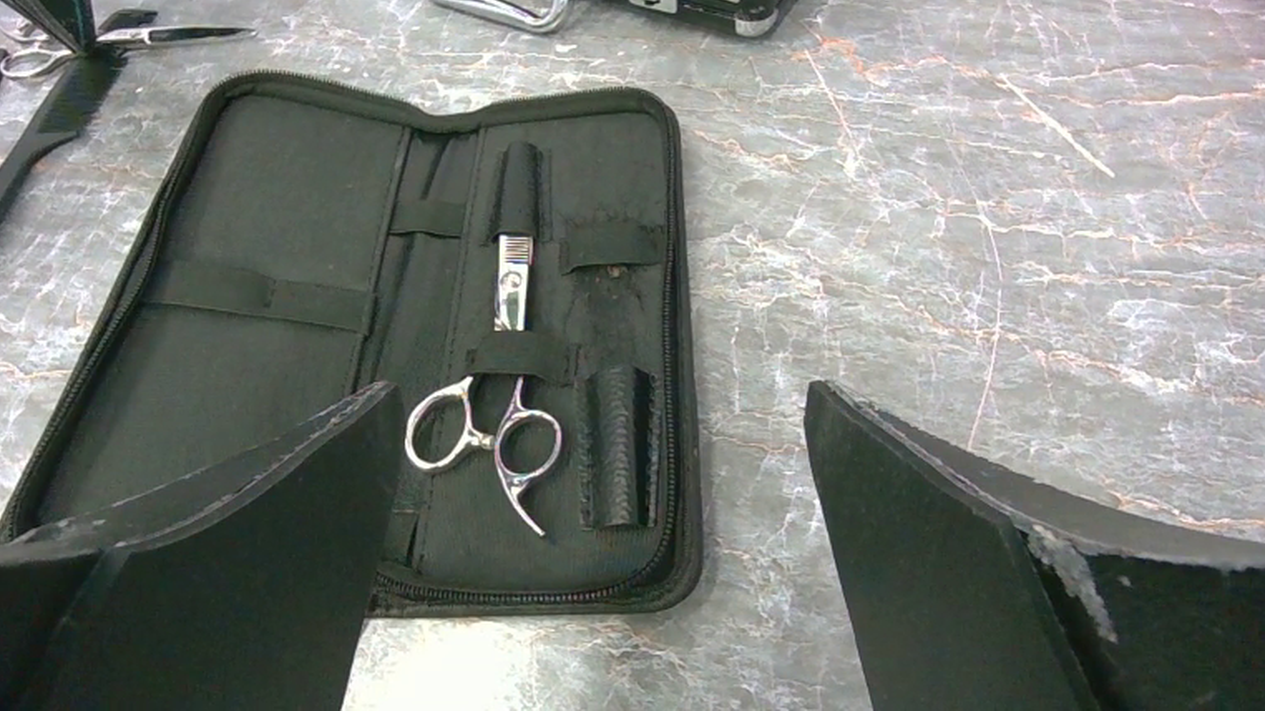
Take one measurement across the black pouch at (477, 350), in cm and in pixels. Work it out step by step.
Physical span: about 20.7 cm
Edges: (93, 332), (692, 361)
Span in the image = sqrt((692 - 93)^2 + (361 - 332)^2) = 600 px
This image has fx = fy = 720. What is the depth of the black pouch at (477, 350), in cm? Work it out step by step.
Distance = focal length * physical span / span in the image = 720 * 20.7 / 600 = 24.8 cm
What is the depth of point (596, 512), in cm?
22.2
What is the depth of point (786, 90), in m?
0.33
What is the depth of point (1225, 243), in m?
0.26
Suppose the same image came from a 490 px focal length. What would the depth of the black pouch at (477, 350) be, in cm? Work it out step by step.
Distance = focal length * physical span / span in the image = 490 * 20.7 / 600 = 16.9 cm
